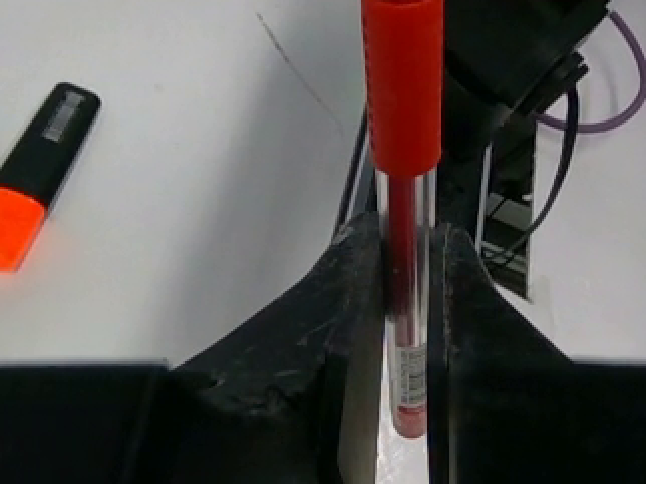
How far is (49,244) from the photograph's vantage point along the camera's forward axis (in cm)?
39.3

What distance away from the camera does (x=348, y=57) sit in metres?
0.521

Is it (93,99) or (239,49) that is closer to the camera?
(93,99)

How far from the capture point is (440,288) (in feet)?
0.352

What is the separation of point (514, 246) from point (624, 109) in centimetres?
20.2

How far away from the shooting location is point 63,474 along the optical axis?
0.035m

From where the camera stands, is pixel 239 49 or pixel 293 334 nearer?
pixel 293 334

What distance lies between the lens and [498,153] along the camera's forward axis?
1.736 ft

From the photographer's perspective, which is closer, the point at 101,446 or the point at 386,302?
the point at 101,446

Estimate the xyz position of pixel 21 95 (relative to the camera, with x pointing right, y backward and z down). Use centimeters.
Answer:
(-15.3, -42.3, -7.6)

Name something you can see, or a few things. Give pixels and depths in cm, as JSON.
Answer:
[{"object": "red pen", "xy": [404, 49], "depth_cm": 9.7}, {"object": "orange highlighter", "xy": [25, 183], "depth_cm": 38.5}]

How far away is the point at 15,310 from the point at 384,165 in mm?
300

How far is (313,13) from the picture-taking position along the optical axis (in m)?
0.528

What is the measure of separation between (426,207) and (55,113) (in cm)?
33.0

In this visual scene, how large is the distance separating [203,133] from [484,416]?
43.1 centimetres

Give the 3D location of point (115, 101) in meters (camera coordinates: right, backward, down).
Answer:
(-0.111, -0.441, -0.077)

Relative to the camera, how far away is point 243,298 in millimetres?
415

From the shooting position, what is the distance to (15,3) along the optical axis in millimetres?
447
